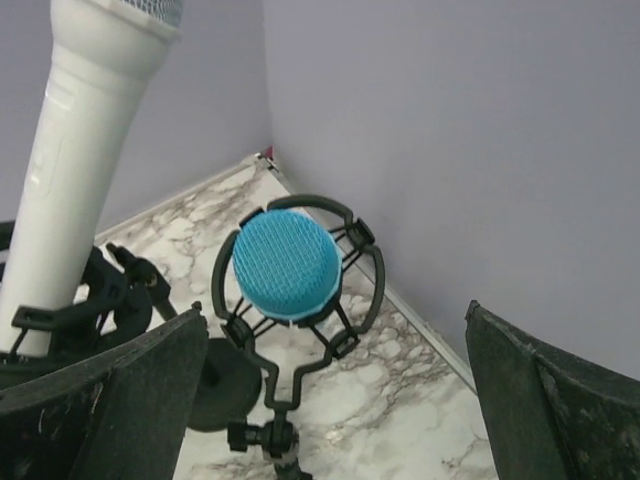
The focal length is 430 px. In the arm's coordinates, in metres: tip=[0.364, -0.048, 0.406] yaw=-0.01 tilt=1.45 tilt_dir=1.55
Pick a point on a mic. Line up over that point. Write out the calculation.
Mic: pixel (113, 39)
Going straight down, the gripper lands at: (315, 473)
Offset right in the picture ≈ -0.090 m
Offset up in the picture ≈ 0.100 m
Picture right, in the arm's axes = (cos(yaw), sin(yaw)) = (cos(-0.01), sin(-0.01)) = (1.000, -0.010)
Picture up, in the arm's axes = (-sin(yaw), cos(yaw)) = (0.010, 1.000)
Move = offset right · picture right + offset up · picture up = -0.090 · (1.000, -0.010) + 0.100 · (0.010, 1.000) = (-0.089, 0.101) m
Target = tip + move = (0.364, -0.048) + (-0.089, 0.101) = (0.275, 0.053) m
Distance to move = √((-0.089)² + 0.101²) = 0.135 m
Lined up already (within 0.02 m)? 0.135 ≥ 0.02, so no
